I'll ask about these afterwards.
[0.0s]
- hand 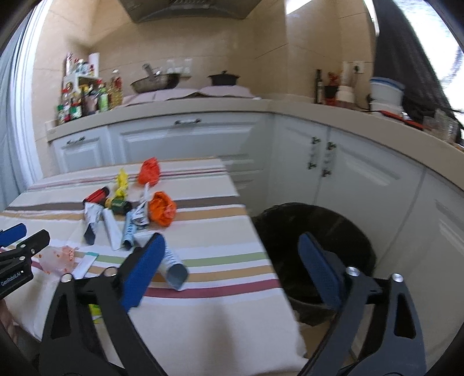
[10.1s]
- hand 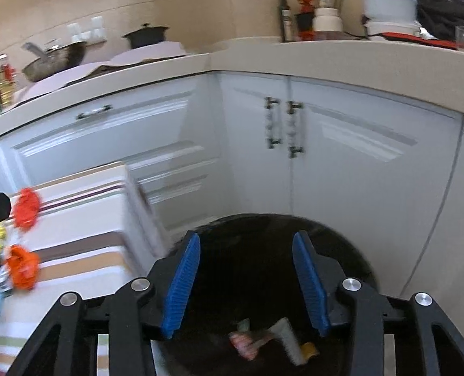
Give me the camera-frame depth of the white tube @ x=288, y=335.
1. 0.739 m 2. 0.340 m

2

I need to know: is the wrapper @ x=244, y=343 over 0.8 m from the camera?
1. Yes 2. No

2

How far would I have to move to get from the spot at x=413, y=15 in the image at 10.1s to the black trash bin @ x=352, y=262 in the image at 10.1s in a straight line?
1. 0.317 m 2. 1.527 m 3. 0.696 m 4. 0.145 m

3

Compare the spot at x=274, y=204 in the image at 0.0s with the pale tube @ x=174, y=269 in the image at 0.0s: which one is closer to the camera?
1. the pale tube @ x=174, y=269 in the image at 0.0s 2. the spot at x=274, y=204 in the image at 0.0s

1

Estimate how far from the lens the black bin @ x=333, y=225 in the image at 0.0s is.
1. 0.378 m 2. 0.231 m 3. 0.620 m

1

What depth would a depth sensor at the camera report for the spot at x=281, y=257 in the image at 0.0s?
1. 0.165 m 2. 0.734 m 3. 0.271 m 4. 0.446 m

4

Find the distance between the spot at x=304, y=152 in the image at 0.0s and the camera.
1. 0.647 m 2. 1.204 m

1

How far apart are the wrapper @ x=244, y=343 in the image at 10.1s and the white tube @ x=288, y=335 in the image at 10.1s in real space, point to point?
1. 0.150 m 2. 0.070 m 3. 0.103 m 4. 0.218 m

2

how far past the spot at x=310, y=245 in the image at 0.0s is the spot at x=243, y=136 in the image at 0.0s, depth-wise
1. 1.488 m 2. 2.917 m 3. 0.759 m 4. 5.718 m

3

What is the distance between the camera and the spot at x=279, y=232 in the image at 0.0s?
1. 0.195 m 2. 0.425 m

2

